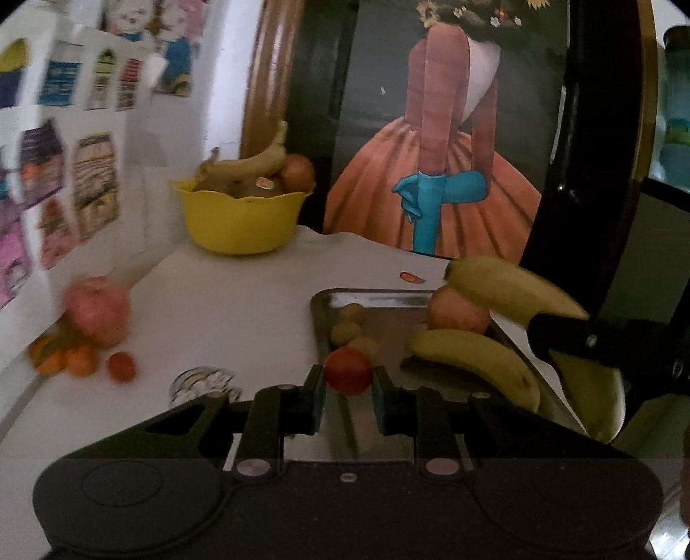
Estimate depth: the point at [278, 116].
(1) 0.496 m
(2) 0.336 m
=> 1
Could you tell me how far apart the banana at [475, 364] and the point at [278, 116] really are?
(1) 0.502 m
(2) 0.894 m
=> 1
So how far away from us is the yellow bowl at [242, 217] in this picture?
(1) 0.384 m
(2) 0.742 m
(3) 0.103 m
(4) 0.199 m
=> 1
If I'm looking through this camera, how far away is the banana at [475, 364]?
(1) 0.388 m
(2) 0.183 m
(3) 0.125 m
(4) 0.266 m
=> 4
Estimate the distance from the camera to the small red fruit at [122, 366].
(1) 0.348 m
(2) 0.117 m
(3) 0.202 m
=> 3
Find the distance between the point at [145, 139] and the camera.
(1) 0.307 m
(2) 0.173 m
(3) 0.098 m
(4) 0.055 m
=> 1
Between the framed painting at [431, 172] and the metal tray at [367, 295], which is further from where the shot was taken?
(1) the metal tray
(2) the framed painting
=> 2
